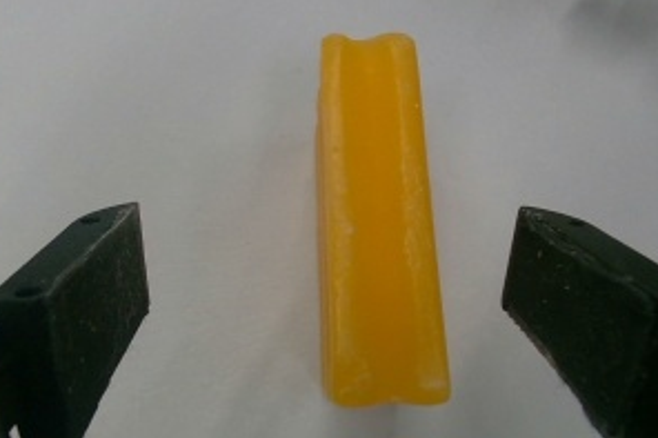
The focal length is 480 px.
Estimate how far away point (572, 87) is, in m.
0.217
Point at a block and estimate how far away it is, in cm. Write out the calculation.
Position in the image: (381, 214)
Opposite edges: (368, 38), (387, 403)
Apparent size = sqrt((387 - 368)**2 + (403 - 38)**2) = 365 px
True size ~ 10.6 cm
Distance from the camera = focal length * true size / apparent size = 480 * 10.6 / 365 = 13.9 cm
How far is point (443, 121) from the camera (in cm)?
21.3
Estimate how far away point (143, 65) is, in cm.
22.3
